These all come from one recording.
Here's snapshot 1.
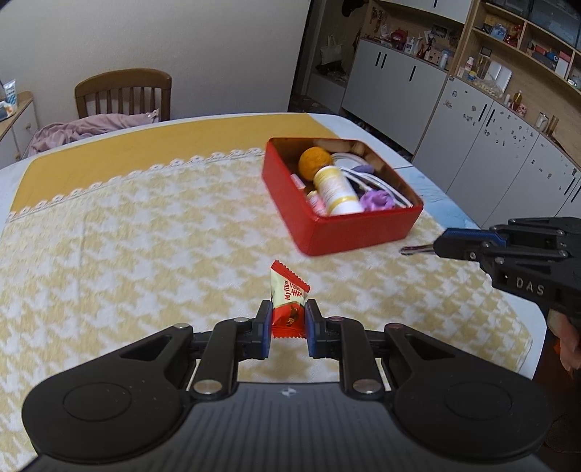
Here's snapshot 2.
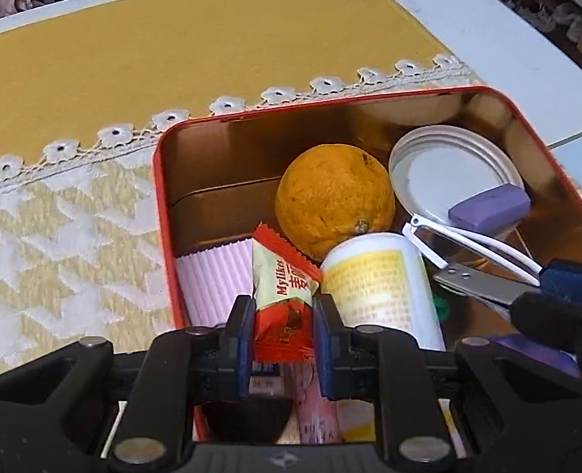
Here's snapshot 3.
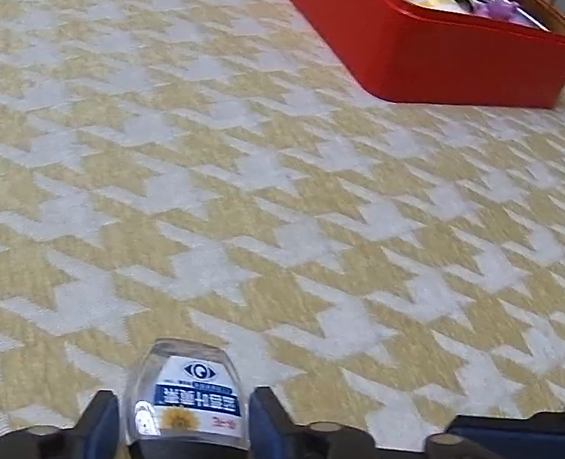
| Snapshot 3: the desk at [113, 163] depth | 9.5 inches |
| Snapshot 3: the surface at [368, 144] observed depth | 11.5 inches |
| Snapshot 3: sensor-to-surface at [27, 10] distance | 12.6 inches |
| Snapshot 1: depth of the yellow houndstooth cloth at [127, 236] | 11.6 inches |
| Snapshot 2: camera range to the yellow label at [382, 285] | 7.2 inches |
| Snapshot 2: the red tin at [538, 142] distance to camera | 8.7 inches |
